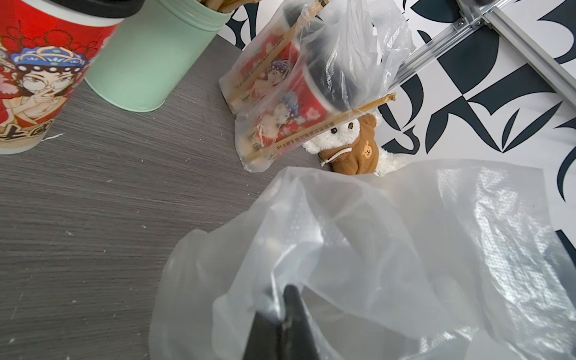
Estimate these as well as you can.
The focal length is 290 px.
In camera coordinates, the point at x=322, y=88 has a depth of thirty-four centimetres.
From the camera's viewpoint, the farther of the point at x=163, y=80 and the point at x=100, y=234 is the point at x=163, y=80.
The estimated distance from the point at x=142, y=105 to the point at x=263, y=343 is thirty-two centimetres.
Of the point at x=263, y=343 and the point at x=321, y=60, the camera is farther from the point at x=321, y=60.
Taking depth into account, the point at x=100, y=234 and the point at x=163, y=80 are sixteen centimetres apart.
The actual distance between the point at x=322, y=88 and the point at x=321, y=60 is close to three centimetres.
Of the point at x=29, y=224 and the point at x=142, y=105, the more remote from the camera is the point at x=142, y=105.
